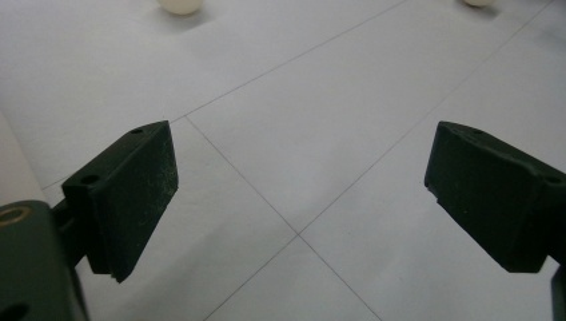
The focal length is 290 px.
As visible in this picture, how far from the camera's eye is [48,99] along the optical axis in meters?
0.163

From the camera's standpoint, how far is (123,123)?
15.7 cm

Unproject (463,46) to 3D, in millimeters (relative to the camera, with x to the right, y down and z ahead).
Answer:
(149, -94, 237)

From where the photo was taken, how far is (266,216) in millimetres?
136

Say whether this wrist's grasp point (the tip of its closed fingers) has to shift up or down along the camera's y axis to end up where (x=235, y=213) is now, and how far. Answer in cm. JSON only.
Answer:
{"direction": "down", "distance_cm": 2.9}

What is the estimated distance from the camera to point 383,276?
126 millimetres

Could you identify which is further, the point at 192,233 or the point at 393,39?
the point at 393,39

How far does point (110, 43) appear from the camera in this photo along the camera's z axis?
19.5 cm

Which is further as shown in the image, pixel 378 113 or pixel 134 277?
pixel 378 113

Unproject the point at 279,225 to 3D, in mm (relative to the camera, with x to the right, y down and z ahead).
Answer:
(-2, 30, 134)

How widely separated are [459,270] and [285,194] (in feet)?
0.285

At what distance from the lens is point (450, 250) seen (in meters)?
0.135

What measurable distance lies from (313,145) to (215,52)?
98mm

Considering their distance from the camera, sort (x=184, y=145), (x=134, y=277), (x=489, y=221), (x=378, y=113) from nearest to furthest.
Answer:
(x=489, y=221) → (x=134, y=277) → (x=184, y=145) → (x=378, y=113)

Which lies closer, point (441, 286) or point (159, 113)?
point (441, 286)

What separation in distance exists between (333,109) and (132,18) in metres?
0.165

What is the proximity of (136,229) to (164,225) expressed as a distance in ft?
0.187

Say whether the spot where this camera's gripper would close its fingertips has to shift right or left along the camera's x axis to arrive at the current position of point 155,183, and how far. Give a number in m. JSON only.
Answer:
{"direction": "left", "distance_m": 0.042}

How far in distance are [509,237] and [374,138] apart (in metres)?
0.105

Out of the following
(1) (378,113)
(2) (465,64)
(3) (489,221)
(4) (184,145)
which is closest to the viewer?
(3) (489,221)

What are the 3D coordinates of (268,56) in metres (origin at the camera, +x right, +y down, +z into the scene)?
(-0.010, -0.073, 0.202)

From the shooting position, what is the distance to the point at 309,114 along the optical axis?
175mm

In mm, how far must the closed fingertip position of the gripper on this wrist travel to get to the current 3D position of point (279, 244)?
48

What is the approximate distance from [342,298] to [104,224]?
9.6 centimetres

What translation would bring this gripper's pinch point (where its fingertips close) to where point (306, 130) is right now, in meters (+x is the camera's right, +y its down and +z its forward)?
(0.009, -0.013, 0.060)

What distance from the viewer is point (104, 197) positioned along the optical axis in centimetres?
6.2

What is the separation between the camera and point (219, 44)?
0.205 m
